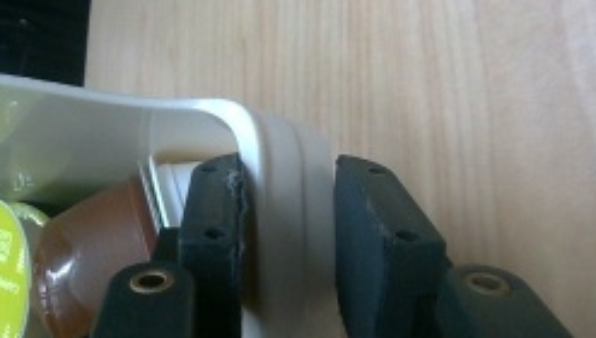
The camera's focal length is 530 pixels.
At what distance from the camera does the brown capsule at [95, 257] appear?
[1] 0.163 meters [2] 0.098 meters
2
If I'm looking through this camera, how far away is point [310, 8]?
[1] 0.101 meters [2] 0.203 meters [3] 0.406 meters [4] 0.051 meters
2
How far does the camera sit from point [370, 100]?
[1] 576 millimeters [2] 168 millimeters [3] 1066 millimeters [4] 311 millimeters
2
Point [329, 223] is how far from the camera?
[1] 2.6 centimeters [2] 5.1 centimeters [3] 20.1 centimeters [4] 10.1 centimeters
4
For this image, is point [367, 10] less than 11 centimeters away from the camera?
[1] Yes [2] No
2
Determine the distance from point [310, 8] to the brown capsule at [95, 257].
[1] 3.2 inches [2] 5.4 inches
2
